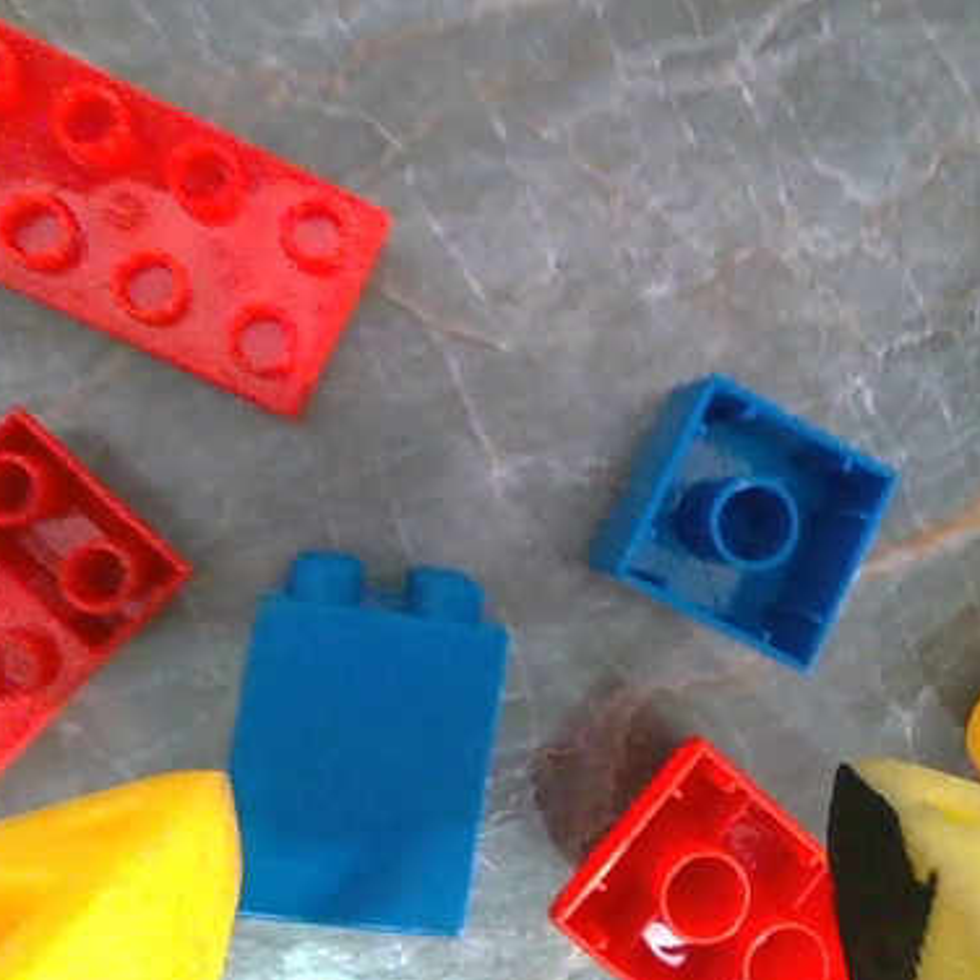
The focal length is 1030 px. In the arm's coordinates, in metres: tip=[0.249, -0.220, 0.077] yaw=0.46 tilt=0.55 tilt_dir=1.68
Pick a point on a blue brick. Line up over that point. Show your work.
Blue brick: pixel (366, 715)
Where the gripper would land: (473, 736)
Offset right in the image ≈ -0.013 m
Offset up in the image ≈ 0.003 m
Image right, in the arm's axes = (cos(yaw), sin(yaw)) = (cos(0.46), sin(0.46)) = (0.896, 0.444)
Image up, in the arm's axes = (-sin(yaw), cos(yaw)) = (-0.444, 0.896)
Move = offset right × image right + offset up × image up = -0.013 × (0.896, 0.444) + 0.003 × (-0.444, 0.896) = (-0.013, -0.003) m
New position = tip + move = (0.249, -0.220) + (-0.013, -0.003) = (0.236, -0.223) m
Length of the move = √((-0.013)² + (-0.003)²) = 0.013 m
Lined up to begin with (within 0.02 m)? 0.013 < 0.02, so yes
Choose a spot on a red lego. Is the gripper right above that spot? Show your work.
Red lego: pixel (19, 162)
Where the gripper would land: (473, 736)
Offset right in the image ≈ -0.057 m
Offset up in the image ≈ 0.074 m
Image right, in the arm's axes = (cos(yaw), sin(yaw)) = (cos(0.46), sin(0.46)) = (0.896, 0.444)
Image up, in the arm's axes = (-sin(yaw), cos(yaw)) = (-0.444, 0.896)
Move = offset right × image right + offset up × image up = -0.057 × (0.896, 0.444) + 0.074 × (-0.444, 0.896) = (-0.084, 0.041) m
New position = tip + move = (0.249, -0.220) + (-0.084, 0.041) = (0.165, -0.179) m
Length of the move = √((-0.084)² + 0.041²) = 0.093 m
Lined up (within 0.02 m)? 0.093 ≥ 0.02, so no
